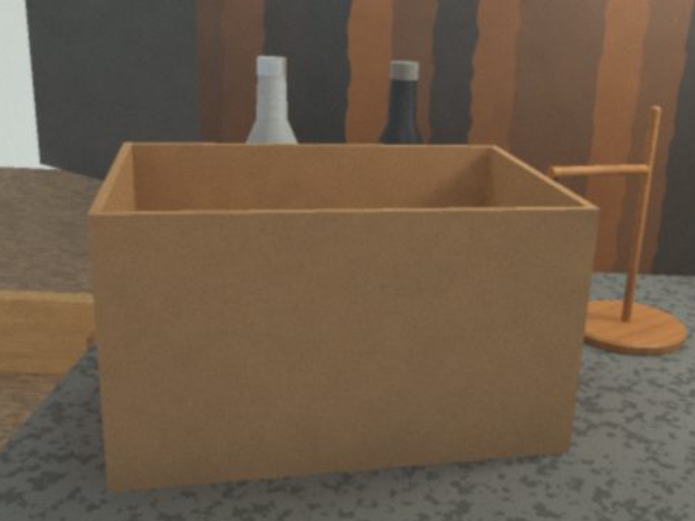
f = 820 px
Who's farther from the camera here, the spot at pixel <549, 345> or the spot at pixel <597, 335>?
The spot at pixel <597, 335> is more distant.
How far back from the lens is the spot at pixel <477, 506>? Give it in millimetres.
Roughly 633 mm.
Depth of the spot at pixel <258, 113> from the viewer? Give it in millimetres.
870 mm from the camera.
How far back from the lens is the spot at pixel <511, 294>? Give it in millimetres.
I'd say 649 mm.
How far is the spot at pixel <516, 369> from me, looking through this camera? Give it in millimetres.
Maybe 672 mm.
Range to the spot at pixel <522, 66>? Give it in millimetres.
Approximately 1307 mm.
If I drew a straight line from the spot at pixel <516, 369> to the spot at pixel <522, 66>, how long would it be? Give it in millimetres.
Approximately 765 mm.
